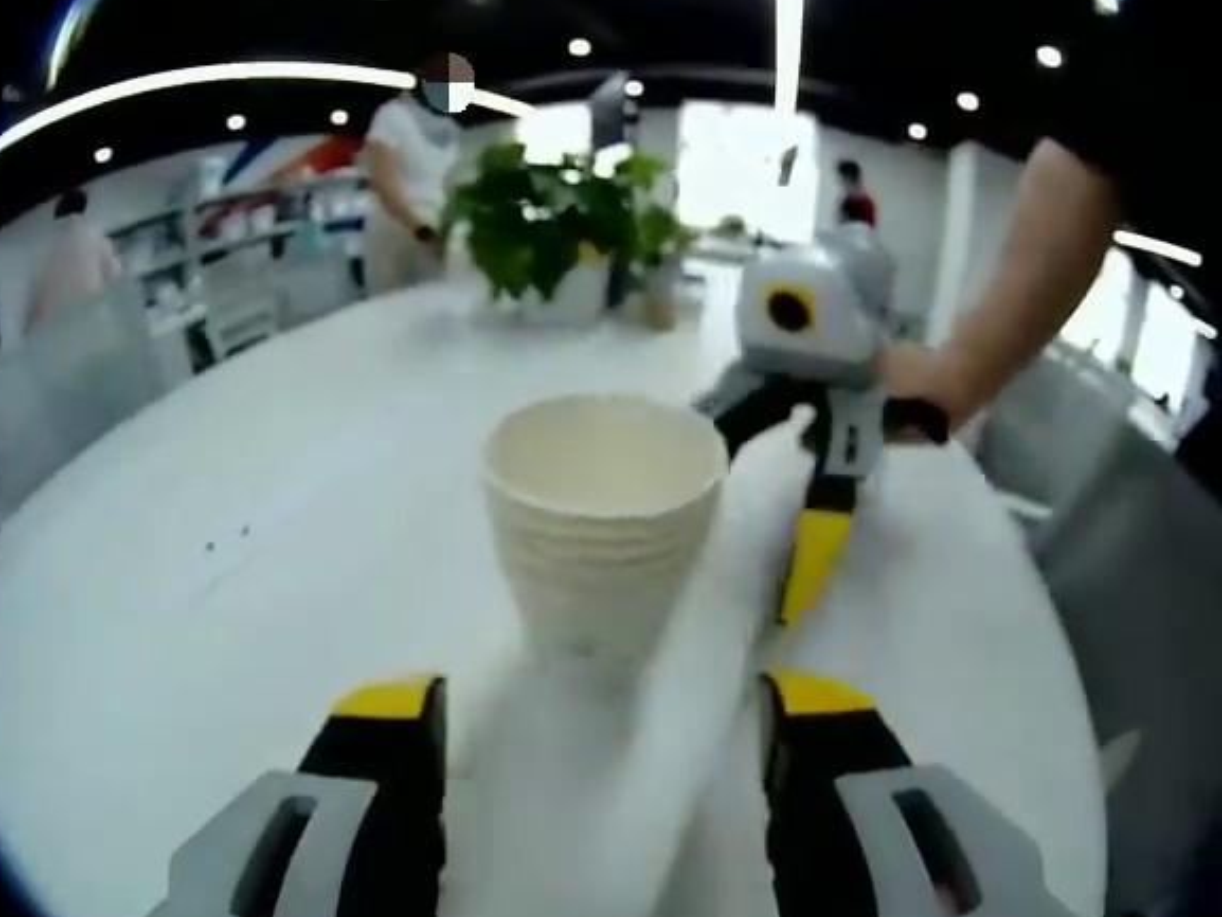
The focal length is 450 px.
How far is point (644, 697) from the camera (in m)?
0.180
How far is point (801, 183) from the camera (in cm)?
358.8
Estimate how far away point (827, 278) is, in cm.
17.2
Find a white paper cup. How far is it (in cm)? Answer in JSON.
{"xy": [602, 486], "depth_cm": 16.1}
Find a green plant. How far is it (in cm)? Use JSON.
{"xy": [536, 219], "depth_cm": 51.4}
